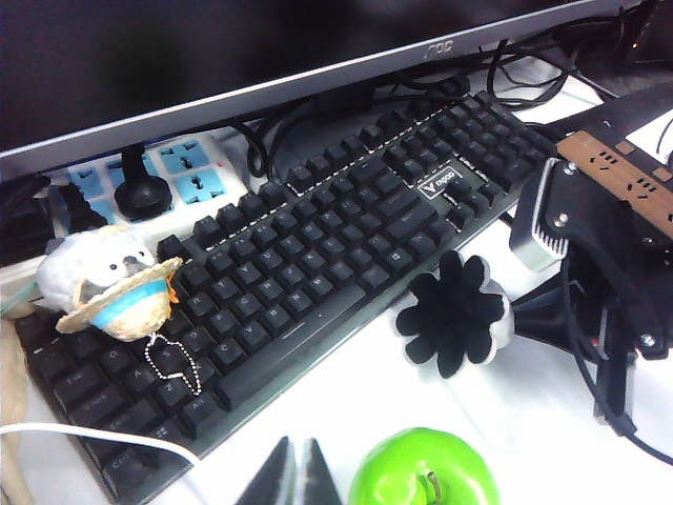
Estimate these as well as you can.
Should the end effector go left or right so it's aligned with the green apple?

right

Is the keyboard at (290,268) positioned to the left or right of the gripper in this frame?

left

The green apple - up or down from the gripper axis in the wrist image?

down

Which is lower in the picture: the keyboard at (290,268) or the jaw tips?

the jaw tips

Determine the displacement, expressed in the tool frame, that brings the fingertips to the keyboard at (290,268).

3.1 cm left; 9.2 cm down; 22.3 cm forward

